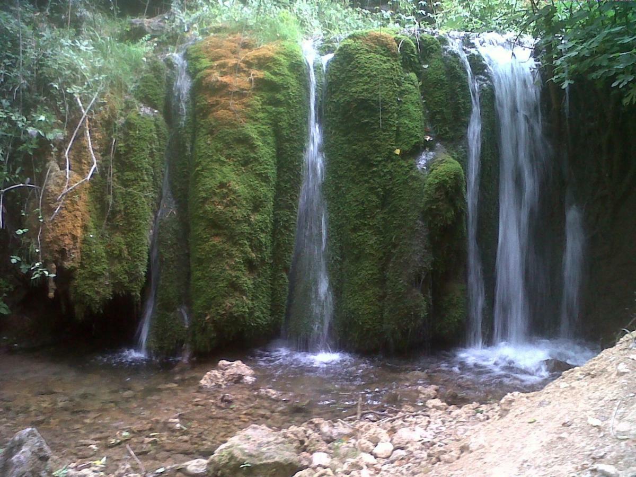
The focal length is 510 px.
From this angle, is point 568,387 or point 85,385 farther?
point 85,385

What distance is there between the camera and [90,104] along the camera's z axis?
5.85m

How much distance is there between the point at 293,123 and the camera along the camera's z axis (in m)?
6.28

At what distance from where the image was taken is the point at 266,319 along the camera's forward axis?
5.81m

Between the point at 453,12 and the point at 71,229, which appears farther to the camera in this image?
the point at 453,12

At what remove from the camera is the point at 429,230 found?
5.68 m

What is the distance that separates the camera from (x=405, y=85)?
6.30 meters

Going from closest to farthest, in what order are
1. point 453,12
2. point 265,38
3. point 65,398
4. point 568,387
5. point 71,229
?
point 568,387 < point 65,398 < point 71,229 < point 265,38 < point 453,12

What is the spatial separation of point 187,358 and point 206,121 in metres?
2.80

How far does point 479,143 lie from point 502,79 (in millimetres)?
1008

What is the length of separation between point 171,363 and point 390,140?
357cm

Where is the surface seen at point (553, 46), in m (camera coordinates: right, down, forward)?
(2.69, -2.18, 5.82)

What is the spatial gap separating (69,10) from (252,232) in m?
3.72

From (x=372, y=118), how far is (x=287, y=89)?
3.68 ft

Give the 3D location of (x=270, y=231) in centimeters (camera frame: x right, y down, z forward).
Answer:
(-56, -8, 599)

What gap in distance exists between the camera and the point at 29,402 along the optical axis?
4492 millimetres

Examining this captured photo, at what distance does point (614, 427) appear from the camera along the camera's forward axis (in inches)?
85.4

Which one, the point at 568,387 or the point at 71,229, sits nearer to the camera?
the point at 568,387

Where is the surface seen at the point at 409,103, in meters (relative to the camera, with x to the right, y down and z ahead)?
(1.12, -1.65, 6.23)

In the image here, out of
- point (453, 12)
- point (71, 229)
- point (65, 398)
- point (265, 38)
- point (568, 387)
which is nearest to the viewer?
point (568, 387)

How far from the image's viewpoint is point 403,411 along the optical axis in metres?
4.16

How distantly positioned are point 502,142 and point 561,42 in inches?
53.0

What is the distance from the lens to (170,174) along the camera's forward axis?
20.4 ft
